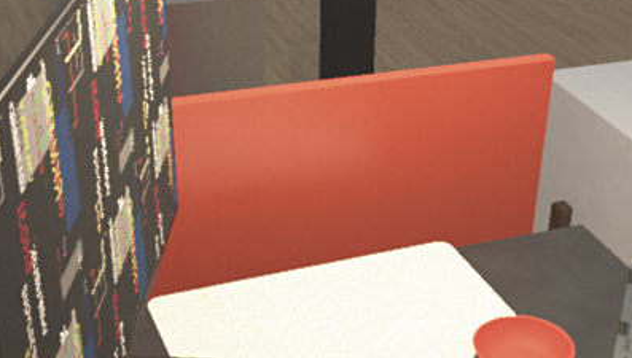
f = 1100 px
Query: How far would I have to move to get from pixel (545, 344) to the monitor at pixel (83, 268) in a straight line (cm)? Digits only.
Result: 51.9
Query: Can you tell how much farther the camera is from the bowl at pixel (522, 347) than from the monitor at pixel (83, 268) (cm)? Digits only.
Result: 31.2
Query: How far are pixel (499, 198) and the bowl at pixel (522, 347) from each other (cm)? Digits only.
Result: 37.2
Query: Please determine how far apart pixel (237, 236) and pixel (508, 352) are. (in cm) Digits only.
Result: 39.1
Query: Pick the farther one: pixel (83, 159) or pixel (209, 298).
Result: pixel (209, 298)
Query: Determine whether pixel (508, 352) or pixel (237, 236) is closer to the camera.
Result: pixel (508, 352)
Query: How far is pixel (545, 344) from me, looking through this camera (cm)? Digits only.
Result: 111.2
